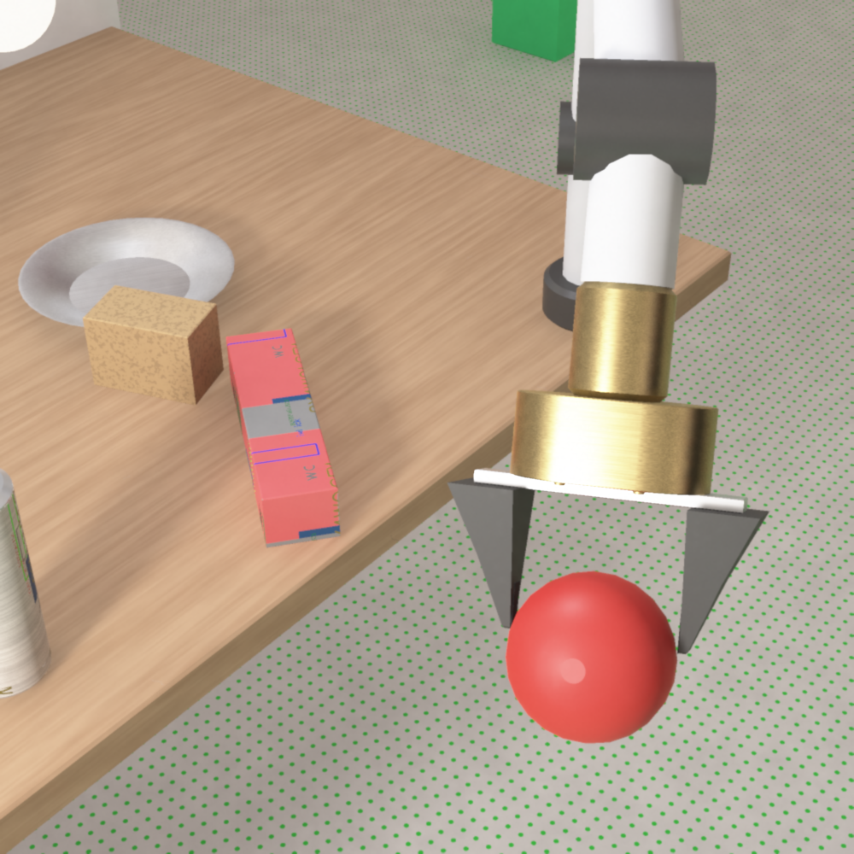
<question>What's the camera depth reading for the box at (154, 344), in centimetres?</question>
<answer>Around 102 cm</answer>
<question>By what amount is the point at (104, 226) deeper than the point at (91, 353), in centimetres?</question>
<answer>Around 17 cm</answer>
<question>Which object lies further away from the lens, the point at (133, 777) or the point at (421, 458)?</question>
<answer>The point at (133, 777)</answer>
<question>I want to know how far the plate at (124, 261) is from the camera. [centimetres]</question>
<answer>Around 120 cm</answer>
